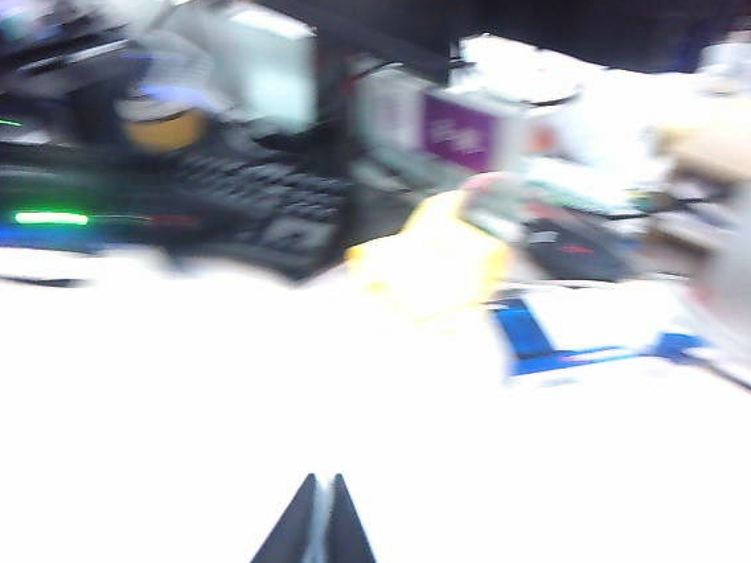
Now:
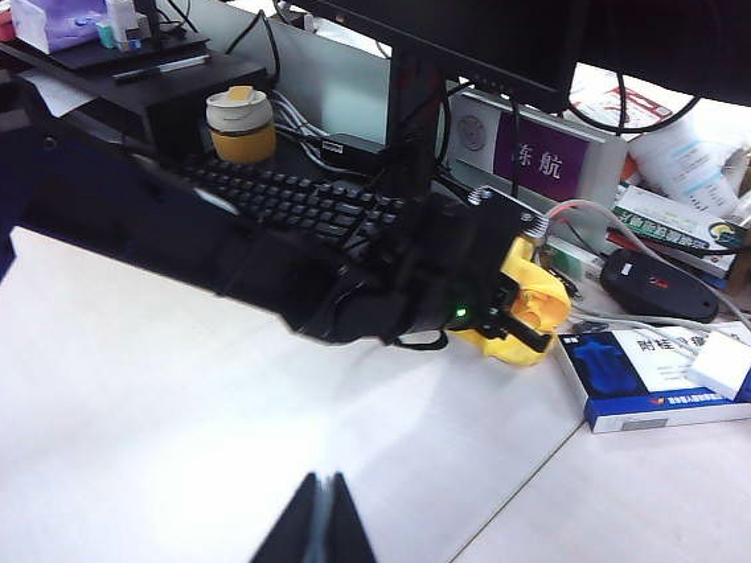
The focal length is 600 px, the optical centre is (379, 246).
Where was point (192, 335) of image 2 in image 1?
[115, 326]
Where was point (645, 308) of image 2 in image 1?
[563, 272]
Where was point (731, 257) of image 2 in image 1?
[644, 220]
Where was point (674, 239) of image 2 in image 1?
[590, 206]
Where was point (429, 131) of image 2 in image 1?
[349, 110]
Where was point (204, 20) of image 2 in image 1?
[120, 5]
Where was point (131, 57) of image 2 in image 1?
[44, 46]
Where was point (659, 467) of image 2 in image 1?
[574, 421]
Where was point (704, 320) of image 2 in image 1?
[617, 280]
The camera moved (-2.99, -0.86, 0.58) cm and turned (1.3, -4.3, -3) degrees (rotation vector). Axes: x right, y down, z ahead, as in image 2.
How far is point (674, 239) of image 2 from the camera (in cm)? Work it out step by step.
Match in image 1: (590, 206)
Lens distortion: small
Corrected for the turn = (590, 206) rotated by (-1.3, 4.3, 3) degrees = (643, 231)
Disparity in x = 643 - 674 = -31 px
Pixels from centre = 643 - 379 = 264 px
Depth = (focal length · move right - pixels from centre · move ahead) / disparity = (600 · (-2.99) - 264 · 0.58) / (-31) = (-1794 - 153.12) / (-31) = -1947.12 / (-31) = 62.8 cm
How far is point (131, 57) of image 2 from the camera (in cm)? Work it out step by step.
Match in image 1: (44, 46)
Lens distortion: small
Corrected for the turn = (44, 46) rotated by (-1.3, 4.3, 3) degrees = (113, 53)
Disparity in x = 113 - 131 = -18 px
Pixels from centre = 113 - 379 = -266 px
Depth = (focal length · move right - pixels from centre · move ahead) / disparity = (600 · (-2.99) - (-266) · 0.58) / (-18) = (-1794 - (-154.28)) / (-18) = -1639.72 / (-18) = 91.1 cm
